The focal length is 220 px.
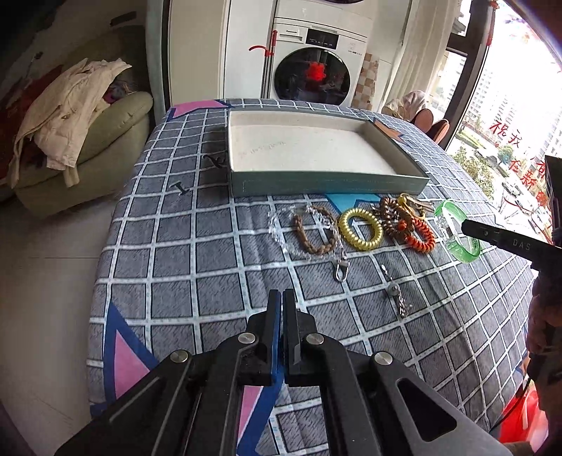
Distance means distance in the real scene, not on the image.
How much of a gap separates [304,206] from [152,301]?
8.69 inches

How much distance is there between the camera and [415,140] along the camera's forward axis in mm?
557

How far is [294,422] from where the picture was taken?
138 mm

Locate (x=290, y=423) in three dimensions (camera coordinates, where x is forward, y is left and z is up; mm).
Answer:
(137, -6, -159)

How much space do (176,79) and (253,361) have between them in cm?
124.7

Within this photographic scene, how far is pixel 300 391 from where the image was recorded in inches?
6.16

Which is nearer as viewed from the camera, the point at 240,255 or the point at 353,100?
the point at 240,255

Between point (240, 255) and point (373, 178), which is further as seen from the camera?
point (373, 178)

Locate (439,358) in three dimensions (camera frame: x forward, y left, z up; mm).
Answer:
(181, -187, -142)

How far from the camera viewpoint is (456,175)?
0.48 metres

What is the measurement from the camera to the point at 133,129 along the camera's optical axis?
0.69 m

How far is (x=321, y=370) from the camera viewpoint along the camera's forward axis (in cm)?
6.5

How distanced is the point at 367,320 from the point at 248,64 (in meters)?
1.47

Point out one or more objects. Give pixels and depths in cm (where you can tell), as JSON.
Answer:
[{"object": "brown braided bracelet", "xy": [313, 230]}, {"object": "washing machine", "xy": [316, 67], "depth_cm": 104.3}, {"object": "small metal charm chain", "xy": [397, 296]}, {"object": "shallow grey-green tray", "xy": [330, 184], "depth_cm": 29.8}, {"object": "orange coil band", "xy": [422, 237]}, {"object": "clear chain", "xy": [281, 233]}]

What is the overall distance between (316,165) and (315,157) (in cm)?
2.6

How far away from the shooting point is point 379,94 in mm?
1314

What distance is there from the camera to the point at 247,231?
0.25 meters
